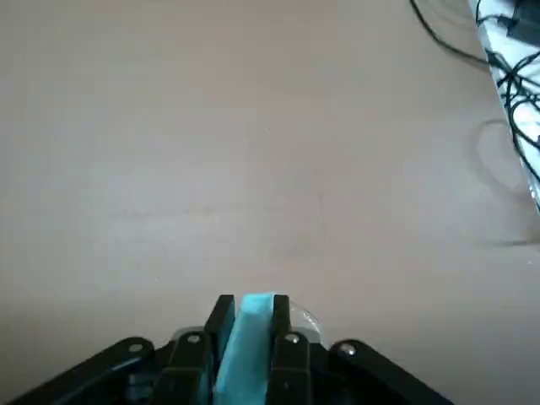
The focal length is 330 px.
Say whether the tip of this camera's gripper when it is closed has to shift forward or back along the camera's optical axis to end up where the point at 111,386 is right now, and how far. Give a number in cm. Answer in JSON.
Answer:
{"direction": "back", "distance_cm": 6.4}

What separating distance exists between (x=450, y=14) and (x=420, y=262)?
0.423 m

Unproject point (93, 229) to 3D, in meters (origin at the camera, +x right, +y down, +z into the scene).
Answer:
(-0.229, 0.028, 0.417)

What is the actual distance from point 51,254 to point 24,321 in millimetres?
81

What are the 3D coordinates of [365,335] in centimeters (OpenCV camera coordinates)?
(11.2, 15.2, 38.6)

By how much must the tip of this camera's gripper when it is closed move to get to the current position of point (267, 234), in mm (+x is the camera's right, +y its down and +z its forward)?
(3, -15, 264)

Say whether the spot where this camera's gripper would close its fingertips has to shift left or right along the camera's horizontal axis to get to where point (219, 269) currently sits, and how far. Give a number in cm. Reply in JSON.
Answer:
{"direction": "left", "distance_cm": 5.6}

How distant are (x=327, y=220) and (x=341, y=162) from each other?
0.086 m

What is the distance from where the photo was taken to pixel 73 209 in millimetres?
425

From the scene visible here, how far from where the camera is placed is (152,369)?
0.333ft

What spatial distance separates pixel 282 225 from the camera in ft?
1.391

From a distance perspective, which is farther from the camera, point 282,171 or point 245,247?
point 282,171

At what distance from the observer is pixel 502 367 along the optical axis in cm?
37.8

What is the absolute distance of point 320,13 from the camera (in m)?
0.532

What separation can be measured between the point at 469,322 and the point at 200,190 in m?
0.374

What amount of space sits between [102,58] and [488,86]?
59.1cm

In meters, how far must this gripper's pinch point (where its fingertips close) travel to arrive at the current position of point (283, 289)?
0.250

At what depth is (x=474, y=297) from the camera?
401mm

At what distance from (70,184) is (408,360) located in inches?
18.92

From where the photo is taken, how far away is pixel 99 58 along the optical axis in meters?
0.497

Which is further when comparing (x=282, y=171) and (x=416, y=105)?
(x=416, y=105)

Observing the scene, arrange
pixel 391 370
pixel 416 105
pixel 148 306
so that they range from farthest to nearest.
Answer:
pixel 416 105
pixel 148 306
pixel 391 370

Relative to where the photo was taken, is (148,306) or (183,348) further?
(148,306)

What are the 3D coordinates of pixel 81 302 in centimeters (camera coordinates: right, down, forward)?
(-22.8, 11.5, 39.0)

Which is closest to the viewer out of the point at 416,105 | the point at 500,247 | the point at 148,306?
the point at 148,306

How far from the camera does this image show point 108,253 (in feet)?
1.340

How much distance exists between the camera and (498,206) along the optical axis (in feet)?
1.437
